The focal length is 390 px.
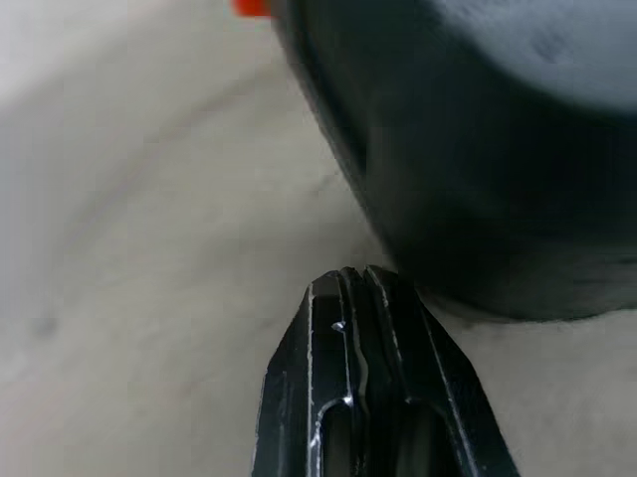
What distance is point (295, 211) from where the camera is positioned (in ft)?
0.363

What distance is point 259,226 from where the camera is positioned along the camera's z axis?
112 millimetres

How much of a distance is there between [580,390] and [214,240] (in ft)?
0.312

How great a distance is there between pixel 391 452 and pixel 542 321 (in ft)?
0.167

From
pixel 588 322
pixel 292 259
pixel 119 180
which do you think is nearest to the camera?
pixel 588 322

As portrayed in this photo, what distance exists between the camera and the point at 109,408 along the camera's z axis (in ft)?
0.336

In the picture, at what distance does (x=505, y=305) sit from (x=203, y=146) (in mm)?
98

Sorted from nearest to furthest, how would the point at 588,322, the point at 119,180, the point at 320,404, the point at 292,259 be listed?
the point at 320,404
the point at 588,322
the point at 292,259
the point at 119,180

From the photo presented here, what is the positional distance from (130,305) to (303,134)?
7.1 centimetres

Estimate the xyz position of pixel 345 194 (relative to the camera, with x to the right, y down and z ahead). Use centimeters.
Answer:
(0.9, -1.3, 10.9)

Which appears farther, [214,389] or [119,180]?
[119,180]

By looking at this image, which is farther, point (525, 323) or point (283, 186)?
point (283, 186)

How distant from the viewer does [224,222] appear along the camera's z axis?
115 mm

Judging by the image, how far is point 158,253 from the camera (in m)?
0.116

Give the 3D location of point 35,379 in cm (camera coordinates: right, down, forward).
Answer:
(-8.0, 3.9, 11.1)

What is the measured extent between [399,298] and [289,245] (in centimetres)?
4.2

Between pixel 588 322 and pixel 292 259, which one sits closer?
pixel 588 322

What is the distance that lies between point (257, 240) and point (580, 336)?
81 mm

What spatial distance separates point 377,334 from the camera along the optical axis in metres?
0.069

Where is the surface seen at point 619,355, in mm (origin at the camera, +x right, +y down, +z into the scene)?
(64, 24, 82)

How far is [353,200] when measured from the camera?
0.108m

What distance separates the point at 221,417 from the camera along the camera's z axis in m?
0.095

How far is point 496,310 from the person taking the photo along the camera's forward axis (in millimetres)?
89
